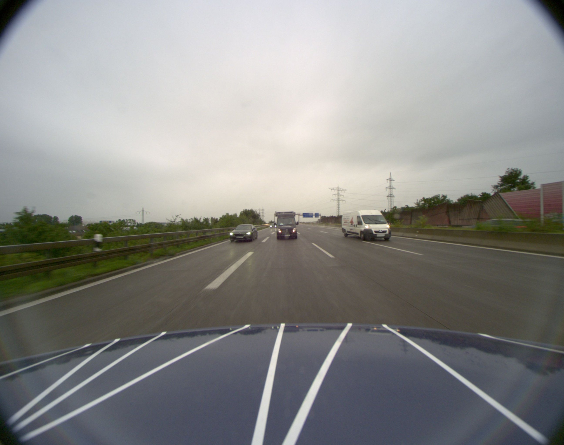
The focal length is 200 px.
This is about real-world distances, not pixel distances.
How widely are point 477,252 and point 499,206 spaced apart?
30681mm

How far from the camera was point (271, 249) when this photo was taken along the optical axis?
39.7 ft

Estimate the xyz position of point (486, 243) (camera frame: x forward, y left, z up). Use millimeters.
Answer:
(10367, -10643, -985)

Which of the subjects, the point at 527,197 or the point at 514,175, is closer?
the point at 527,197

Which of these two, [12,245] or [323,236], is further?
[323,236]

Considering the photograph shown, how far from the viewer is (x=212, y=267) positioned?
775 centimetres

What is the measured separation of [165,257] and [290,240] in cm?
1001

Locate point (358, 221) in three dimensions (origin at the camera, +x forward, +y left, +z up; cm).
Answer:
(1906, -728, 30)

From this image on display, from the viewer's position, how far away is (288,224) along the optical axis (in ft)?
68.8

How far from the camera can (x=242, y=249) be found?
13.0 metres

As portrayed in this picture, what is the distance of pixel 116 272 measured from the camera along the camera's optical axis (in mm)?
6758

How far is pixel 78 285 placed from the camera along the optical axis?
215 inches

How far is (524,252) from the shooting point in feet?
28.3

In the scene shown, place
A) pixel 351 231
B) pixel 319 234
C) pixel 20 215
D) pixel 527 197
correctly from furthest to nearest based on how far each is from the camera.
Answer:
1. pixel 527 197
2. pixel 319 234
3. pixel 351 231
4. pixel 20 215

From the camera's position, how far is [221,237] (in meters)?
20.1

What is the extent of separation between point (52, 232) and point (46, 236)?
2.00 ft

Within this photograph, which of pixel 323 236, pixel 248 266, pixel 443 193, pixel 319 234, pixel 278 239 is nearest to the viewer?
pixel 248 266

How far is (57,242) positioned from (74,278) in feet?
30.5

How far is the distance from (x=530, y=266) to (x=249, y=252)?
11280 mm

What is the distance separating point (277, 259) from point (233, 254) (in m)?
3.07

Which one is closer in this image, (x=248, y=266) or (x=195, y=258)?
(x=248, y=266)

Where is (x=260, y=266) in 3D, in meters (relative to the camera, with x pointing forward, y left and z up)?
(7.74, 0.88, -1.62)

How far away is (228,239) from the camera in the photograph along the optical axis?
19.9 metres
